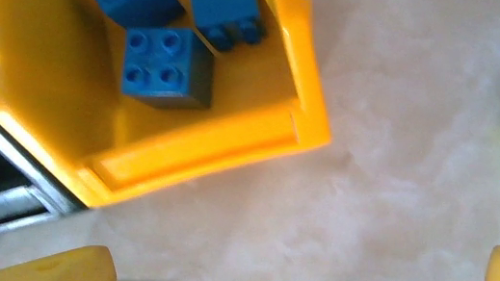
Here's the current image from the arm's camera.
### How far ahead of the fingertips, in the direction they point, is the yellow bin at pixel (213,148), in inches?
3.1 in

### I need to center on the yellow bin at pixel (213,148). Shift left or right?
left

